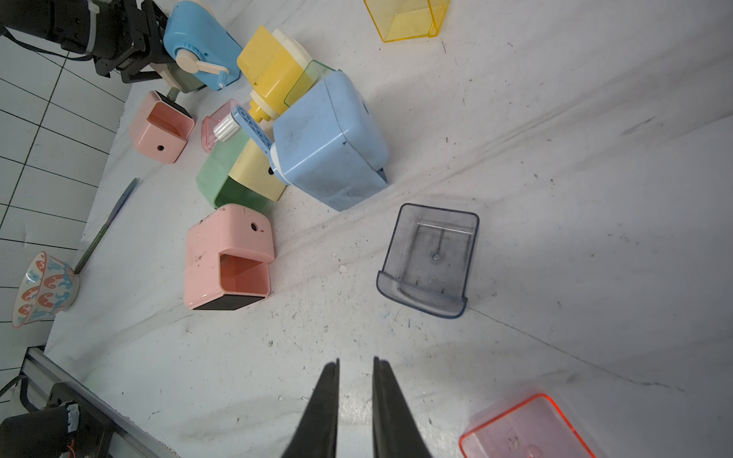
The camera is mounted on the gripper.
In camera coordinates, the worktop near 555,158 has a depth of 16 cm.
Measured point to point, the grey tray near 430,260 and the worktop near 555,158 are 10 cm apart.
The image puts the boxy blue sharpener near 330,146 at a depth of 16 cm.
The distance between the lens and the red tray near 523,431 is 14 cm.
